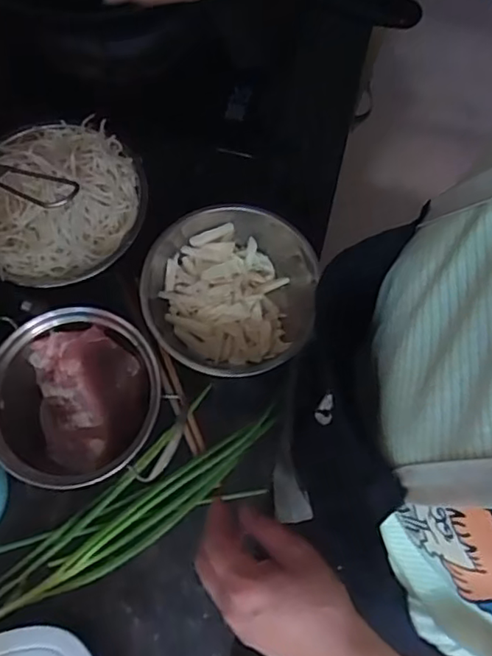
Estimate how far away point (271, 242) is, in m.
0.578
